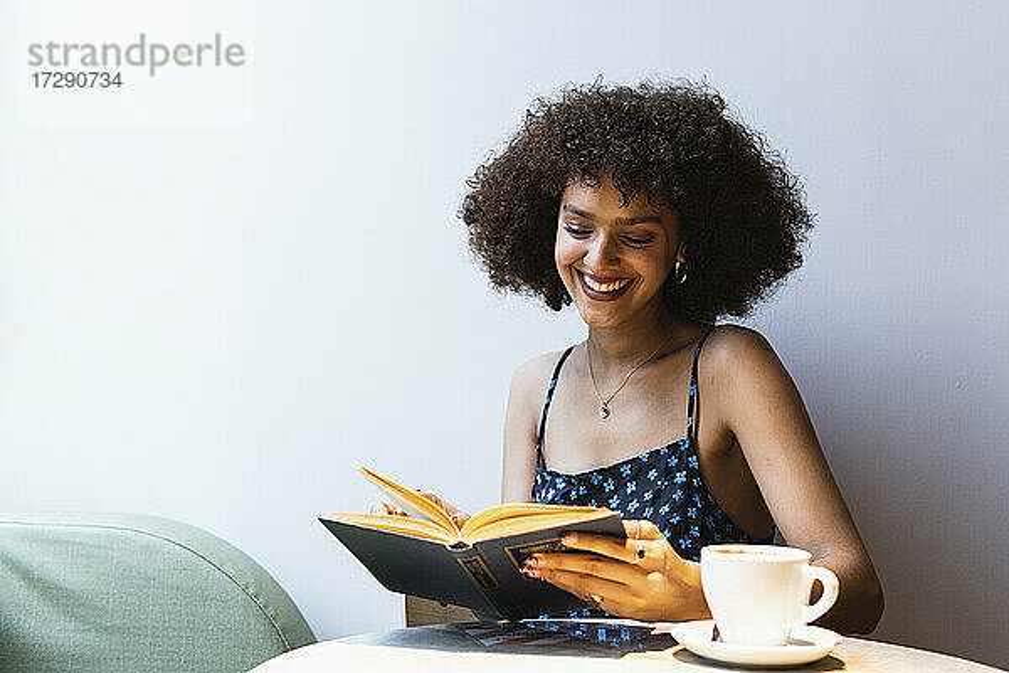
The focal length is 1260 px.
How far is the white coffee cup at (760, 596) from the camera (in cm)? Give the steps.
Opposite edges: (702, 591), (838, 591)
True size: about 11.2 cm
Size in pixels = 838 - 702 = 136 px
Distance = focal length * true size / size in pixels = 1260 * 11.2 / 136 = 103.8 cm
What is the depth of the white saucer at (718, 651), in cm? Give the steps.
Opposite edges: (671, 636), (841, 644)
True size: about 13.9 cm
Size in pixels = sqrt((841 - 671)^2 + (644 - 636)^2) = 170 px
Distance = focal length * true size / size in pixels = 1260 * 13.9 / 170 = 103.0 cm
